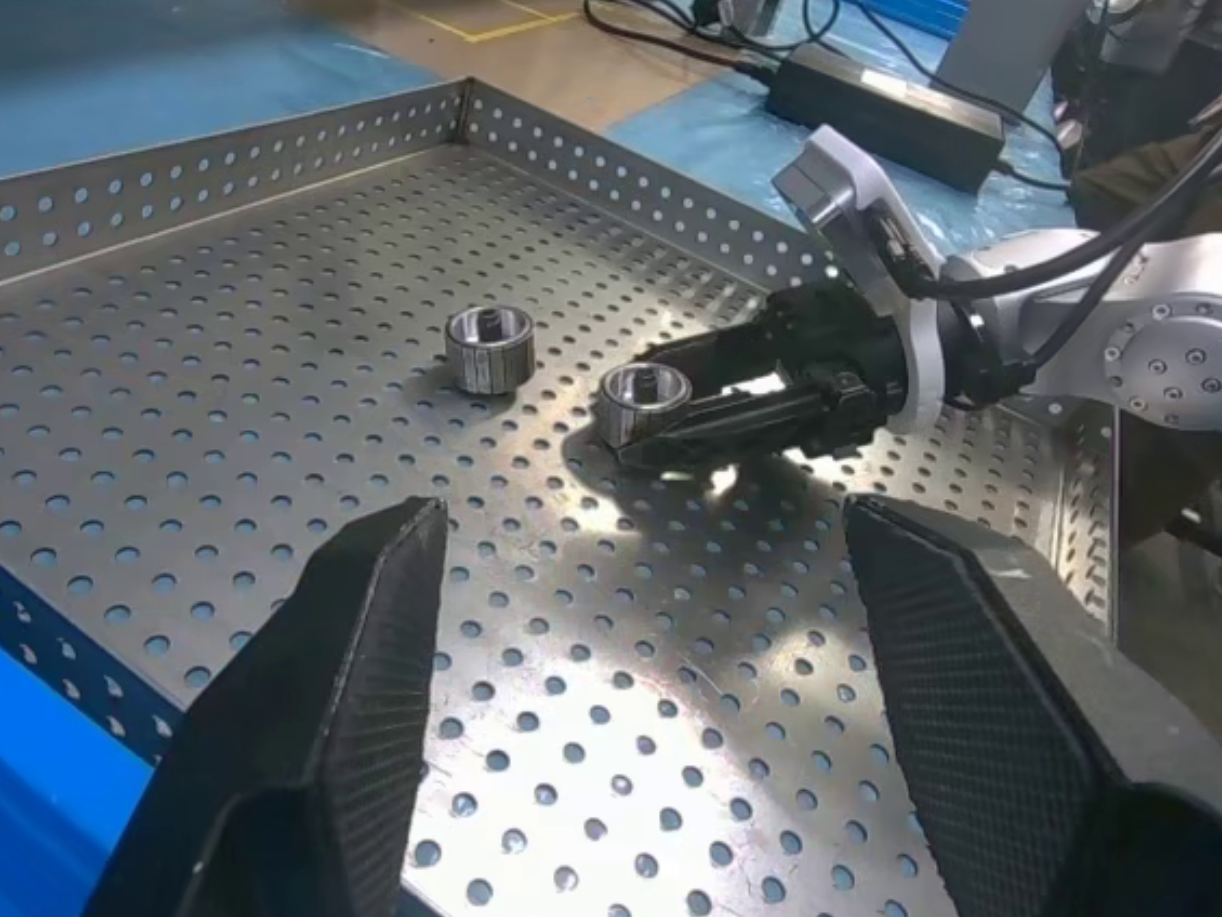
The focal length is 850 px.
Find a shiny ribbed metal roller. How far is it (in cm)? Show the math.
Position in the image: (492, 349)
Endpoints: (490, 306), (490, 394)
Span in pixels = 394 − 306 = 88 px
Physical span ≈ 3.4 cm
Distance = focal length × physical span / span in pixels = 850 × 3.4 / 88 = 32.8 cm
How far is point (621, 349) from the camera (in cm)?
37.9
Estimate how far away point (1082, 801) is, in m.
0.061
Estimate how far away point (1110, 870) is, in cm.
6.1
